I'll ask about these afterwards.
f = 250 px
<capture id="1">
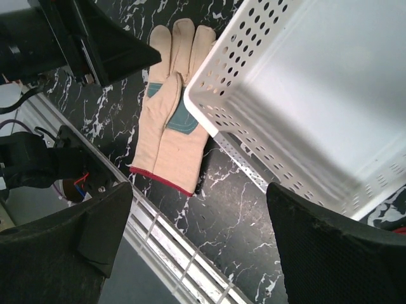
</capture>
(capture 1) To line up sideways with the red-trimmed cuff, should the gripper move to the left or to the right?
Left.
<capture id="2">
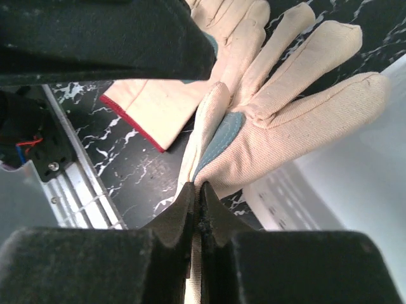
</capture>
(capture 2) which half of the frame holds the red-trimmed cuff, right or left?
Left.
